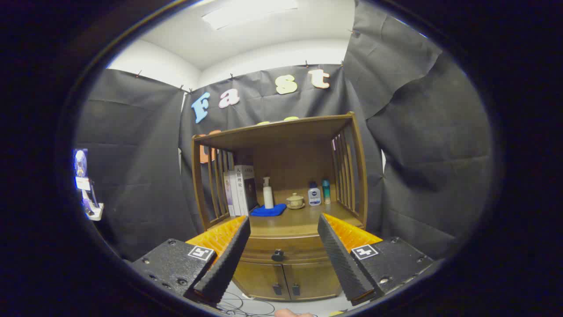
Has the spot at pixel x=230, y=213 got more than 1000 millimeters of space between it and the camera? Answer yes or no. No
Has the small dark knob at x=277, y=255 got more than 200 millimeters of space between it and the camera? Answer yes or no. Yes
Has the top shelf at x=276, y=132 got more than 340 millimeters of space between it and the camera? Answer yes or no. Yes
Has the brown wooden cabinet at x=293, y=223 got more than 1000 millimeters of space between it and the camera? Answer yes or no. No
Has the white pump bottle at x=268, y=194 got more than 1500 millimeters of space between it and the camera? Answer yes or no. No
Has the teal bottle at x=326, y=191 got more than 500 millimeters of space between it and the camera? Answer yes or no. Yes
